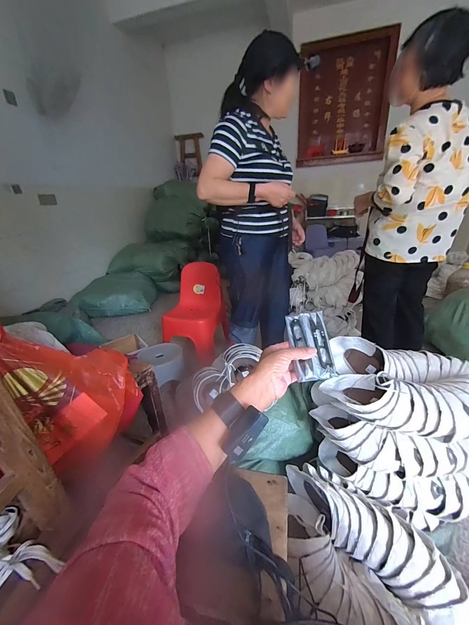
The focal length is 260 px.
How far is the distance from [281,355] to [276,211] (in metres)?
0.867

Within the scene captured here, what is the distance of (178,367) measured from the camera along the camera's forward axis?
4.824 feet

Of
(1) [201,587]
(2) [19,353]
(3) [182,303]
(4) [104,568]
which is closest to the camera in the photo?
(4) [104,568]

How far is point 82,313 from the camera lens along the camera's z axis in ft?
7.615

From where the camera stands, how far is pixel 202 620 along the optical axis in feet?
1.391

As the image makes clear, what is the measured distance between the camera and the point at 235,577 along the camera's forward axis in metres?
0.457

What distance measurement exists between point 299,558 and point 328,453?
331 millimetres

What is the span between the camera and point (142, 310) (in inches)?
96.37

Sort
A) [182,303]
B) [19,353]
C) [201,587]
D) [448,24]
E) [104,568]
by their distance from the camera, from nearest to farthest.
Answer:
[104,568] < [201,587] < [19,353] < [448,24] < [182,303]

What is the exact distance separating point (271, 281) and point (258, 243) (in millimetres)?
225

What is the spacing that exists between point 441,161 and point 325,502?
1.169 metres

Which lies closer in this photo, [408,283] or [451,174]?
[451,174]

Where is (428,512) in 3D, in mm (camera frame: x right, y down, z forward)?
(563, 582, 754)

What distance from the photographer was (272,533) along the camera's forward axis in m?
0.498

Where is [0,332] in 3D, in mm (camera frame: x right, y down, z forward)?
(-487, 41, 539)

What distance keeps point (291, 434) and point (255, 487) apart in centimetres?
41.9

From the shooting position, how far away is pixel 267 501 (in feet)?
1.757

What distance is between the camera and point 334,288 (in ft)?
5.404

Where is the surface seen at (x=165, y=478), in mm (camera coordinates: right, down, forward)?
(-87, 209, 326)

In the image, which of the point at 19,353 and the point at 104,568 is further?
the point at 19,353

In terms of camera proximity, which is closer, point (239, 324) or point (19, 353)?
point (19, 353)

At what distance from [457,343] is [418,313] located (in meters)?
0.461

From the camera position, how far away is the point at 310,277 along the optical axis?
1701 mm
